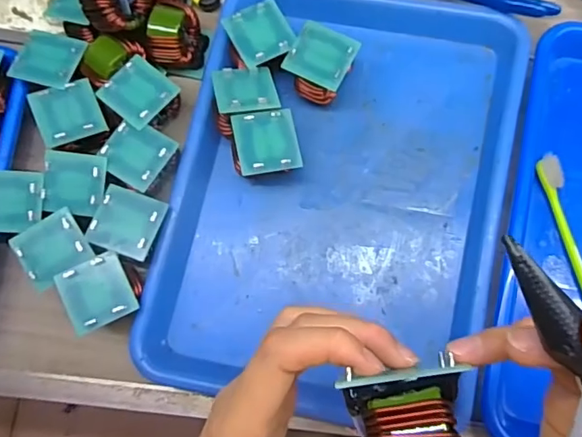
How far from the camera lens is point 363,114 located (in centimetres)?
40.7

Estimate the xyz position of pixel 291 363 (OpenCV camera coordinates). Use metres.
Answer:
(0.001, 0.051, 0.174)

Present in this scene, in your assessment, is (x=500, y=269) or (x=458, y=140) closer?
(x=500, y=269)

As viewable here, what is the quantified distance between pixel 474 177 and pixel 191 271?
0.768 ft

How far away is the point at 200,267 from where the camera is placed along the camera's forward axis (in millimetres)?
400

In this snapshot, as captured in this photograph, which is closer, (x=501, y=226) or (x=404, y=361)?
(x=404, y=361)

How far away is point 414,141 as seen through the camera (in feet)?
1.29

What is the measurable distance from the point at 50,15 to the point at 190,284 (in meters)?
0.24

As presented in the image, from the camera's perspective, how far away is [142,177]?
1.220ft

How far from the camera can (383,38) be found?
421 mm

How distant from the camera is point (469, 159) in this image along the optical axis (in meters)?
0.38

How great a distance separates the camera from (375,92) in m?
0.41

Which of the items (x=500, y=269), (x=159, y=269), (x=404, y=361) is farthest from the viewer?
(x=159, y=269)

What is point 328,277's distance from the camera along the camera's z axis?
0.39m

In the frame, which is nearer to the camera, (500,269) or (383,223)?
(500,269)

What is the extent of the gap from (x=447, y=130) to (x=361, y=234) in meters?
0.11

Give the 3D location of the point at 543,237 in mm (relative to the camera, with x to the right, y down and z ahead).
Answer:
(198, 15, 371)

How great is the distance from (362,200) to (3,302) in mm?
298

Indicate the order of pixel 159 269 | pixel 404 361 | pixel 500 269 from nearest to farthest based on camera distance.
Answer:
pixel 404 361, pixel 500 269, pixel 159 269

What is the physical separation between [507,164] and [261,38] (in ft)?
0.68

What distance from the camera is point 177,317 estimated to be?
1.288 ft

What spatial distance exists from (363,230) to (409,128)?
9.2 centimetres

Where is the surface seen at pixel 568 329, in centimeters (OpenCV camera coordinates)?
(7.7, 3.1, 13.0)
